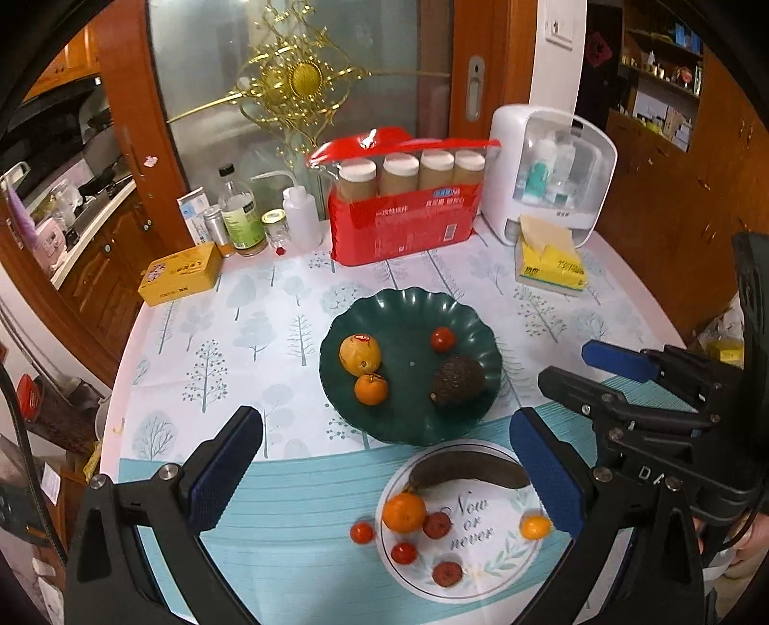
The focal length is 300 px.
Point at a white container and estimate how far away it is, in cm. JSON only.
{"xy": [519, 127], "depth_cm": 37.7}
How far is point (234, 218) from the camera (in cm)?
48.8
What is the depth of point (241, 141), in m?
0.48
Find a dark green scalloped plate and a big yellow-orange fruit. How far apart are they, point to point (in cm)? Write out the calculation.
Dark green scalloped plate: pixel (402, 319), depth ~ 44.3 cm
Big yellow-orange fruit: pixel (359, 350), depth ~ 35.6 cm
Difference in the image plane ~ 6.9 cm
Depth difference = 44.3 - 35.6 = 8.7 cm
Total distance = sqrt(difference in the image plane**2 + depth difference**2) = sqrt(6.9**2 + 8.7**2) = 11.1 cm
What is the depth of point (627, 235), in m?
1.01
